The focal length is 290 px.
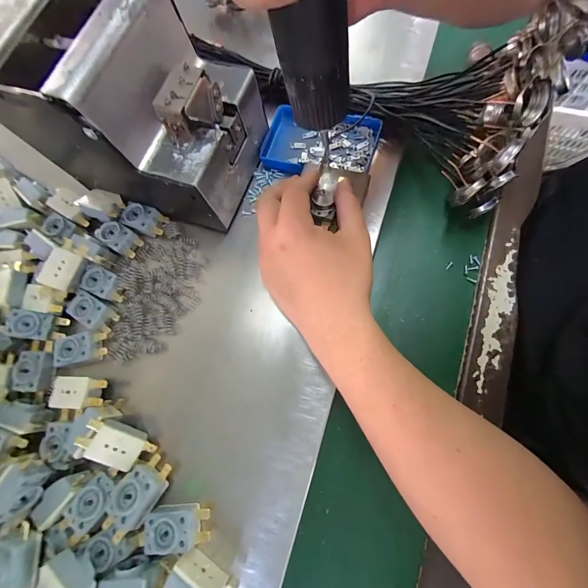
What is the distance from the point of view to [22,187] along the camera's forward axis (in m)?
0.324

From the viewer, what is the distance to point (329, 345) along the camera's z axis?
21.3 centimetres

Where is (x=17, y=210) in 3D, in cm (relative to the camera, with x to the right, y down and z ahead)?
(-31.3, -9.5, 32.6)

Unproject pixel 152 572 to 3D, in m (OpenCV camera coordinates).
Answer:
(-0.106, 0.209, 0.217)

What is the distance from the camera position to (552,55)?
0.699 feet

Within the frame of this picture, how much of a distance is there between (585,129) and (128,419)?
1306mm

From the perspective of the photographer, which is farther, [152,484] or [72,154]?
[72,154]

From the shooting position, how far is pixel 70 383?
26.2 cm

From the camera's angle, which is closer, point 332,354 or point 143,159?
point 332,354

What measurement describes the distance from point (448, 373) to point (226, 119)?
0.986 feet

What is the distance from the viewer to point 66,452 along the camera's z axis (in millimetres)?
244

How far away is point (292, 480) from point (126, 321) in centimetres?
23.6

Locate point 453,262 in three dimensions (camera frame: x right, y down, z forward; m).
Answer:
(0.157, -0.032, 0.285)

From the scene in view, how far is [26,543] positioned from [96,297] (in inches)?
7.70

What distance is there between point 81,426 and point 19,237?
0.218m

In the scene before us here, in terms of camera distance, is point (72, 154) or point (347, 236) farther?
point (72, 154)

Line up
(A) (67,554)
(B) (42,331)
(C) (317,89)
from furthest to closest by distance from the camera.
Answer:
(B) (42,331), (A) (67,554), (C) (317,89)

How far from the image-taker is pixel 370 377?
0.197 metres

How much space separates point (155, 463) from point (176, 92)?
0.982ft

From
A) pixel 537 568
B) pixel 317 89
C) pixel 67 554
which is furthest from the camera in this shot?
pixel 67 554

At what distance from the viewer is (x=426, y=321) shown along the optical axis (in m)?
0.277

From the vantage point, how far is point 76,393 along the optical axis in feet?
0.842

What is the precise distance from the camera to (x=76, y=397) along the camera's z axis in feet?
0.835
